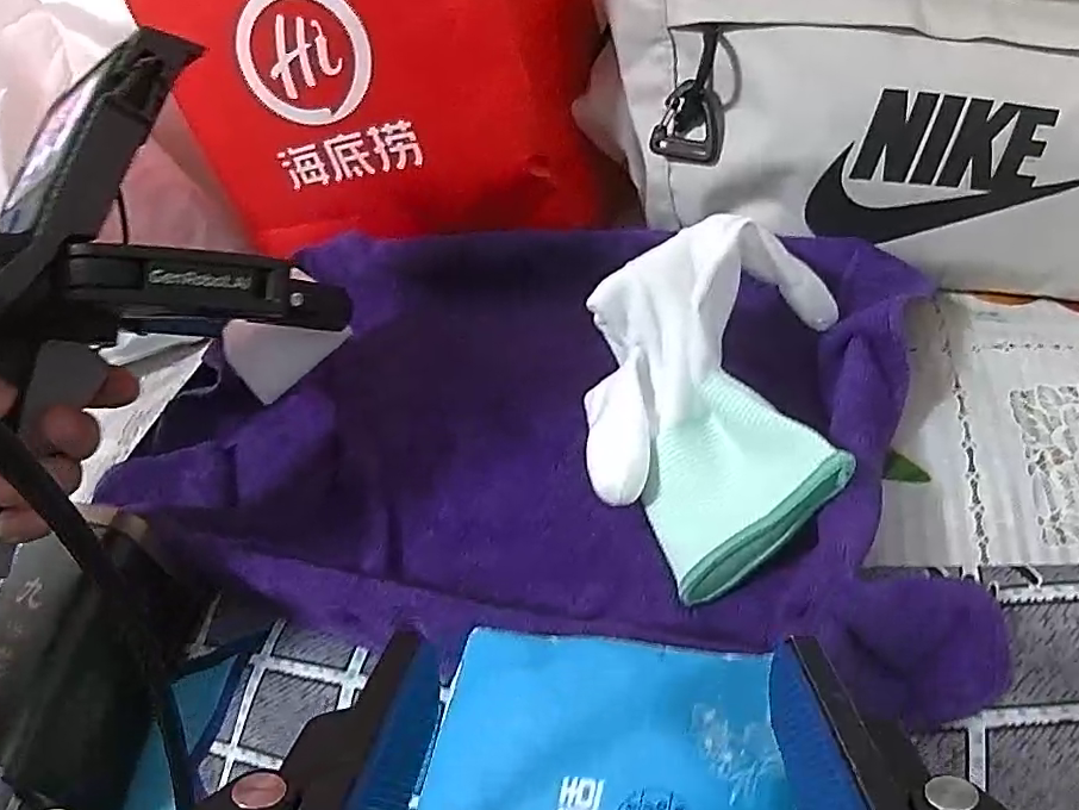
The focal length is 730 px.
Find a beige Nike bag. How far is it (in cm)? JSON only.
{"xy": [1016, 95], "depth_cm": 24.9}
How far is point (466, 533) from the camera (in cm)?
27.9
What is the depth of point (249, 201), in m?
0.400
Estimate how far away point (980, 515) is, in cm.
24.5
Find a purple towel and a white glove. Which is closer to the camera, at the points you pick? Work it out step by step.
Purple towel: at (413, 487), depth ≈ 29.9 cm
White glove: at (665, 310), depth ≈ 25.8 cm
Compare the depths: 25.8 < 29.9
Closer to the camera: white glove
